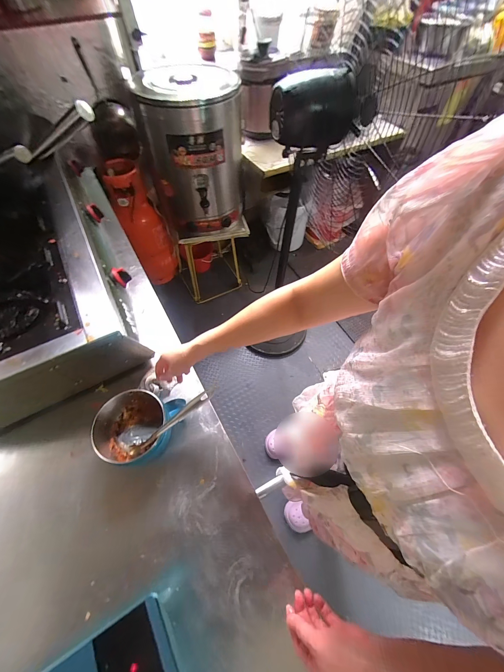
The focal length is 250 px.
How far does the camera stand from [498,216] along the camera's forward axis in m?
0.16

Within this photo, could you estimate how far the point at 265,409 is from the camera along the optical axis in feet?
4.20

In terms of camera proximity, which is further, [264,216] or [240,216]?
[264,216]

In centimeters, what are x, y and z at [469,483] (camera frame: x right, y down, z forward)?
(14.3, 9.7, 16.4)

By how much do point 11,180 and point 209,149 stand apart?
630 millimetres

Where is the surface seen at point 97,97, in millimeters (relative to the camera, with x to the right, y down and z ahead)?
(-664, -1028, 1078)

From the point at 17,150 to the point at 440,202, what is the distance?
0.61 metres

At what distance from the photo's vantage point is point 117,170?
1248 mm

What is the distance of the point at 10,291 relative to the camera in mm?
569

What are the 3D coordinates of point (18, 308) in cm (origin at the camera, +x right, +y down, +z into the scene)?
(-51.4, -6.2, 55.2)

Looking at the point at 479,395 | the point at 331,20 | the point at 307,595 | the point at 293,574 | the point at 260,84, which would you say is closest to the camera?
the point at 479,395

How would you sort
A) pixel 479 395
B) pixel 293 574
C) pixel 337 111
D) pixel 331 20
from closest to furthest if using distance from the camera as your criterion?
pixel 479 395, pixel 293 574, pixel 337 111, pixel 331 20

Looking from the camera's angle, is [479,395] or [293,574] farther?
[293,574]

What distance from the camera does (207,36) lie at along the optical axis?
1127 mm

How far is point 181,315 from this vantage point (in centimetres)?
155.4

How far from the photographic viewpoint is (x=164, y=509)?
1.562ft

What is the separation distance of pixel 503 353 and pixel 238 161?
133.1 cm

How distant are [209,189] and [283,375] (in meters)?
0.96

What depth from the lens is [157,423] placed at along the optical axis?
21.91 inches

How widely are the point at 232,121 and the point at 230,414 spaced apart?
1270 millimetres

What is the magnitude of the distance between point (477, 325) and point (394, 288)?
0.08 metres

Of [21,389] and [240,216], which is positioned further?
[240,216]

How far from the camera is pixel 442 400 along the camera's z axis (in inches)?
7.06
